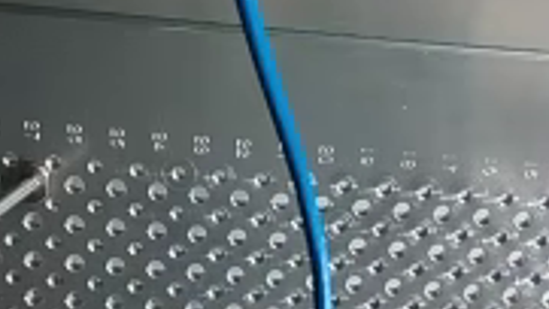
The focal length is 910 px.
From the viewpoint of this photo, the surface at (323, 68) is 43 cm away.
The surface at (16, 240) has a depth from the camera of 46 cm.
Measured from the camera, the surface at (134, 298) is 46 cm away.
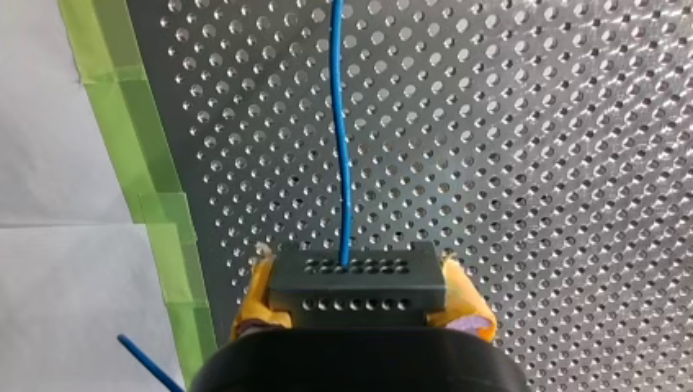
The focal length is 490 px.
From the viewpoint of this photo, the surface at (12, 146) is 40 cm away.
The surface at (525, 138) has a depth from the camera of 38 cm.
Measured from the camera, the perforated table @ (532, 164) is 39 cm away.
